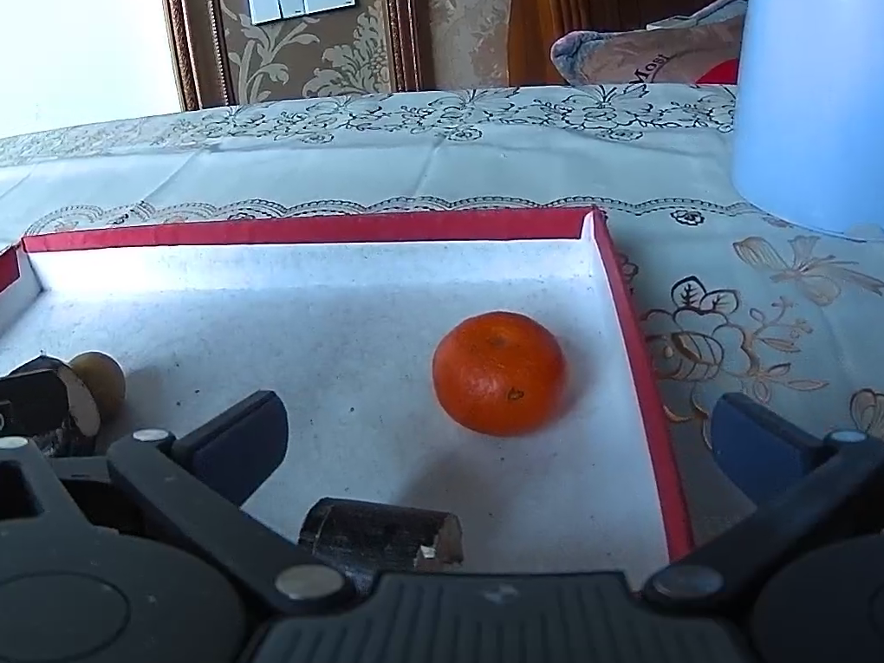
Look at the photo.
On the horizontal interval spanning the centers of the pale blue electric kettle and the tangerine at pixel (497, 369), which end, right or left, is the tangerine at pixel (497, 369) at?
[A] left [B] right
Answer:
A
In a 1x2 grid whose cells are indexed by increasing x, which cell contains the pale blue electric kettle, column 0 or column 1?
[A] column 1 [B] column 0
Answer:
A
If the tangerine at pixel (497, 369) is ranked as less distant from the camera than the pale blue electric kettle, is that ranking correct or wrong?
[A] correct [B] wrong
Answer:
A
